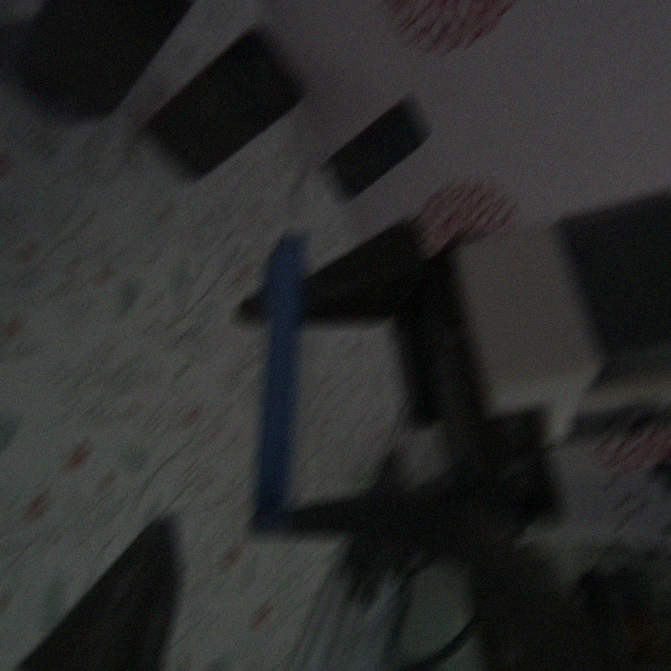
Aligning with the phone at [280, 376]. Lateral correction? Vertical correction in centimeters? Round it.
1 centimetre to the left, then 2 centimetres up
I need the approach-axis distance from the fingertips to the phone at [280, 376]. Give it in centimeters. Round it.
approx. 3 centimetres
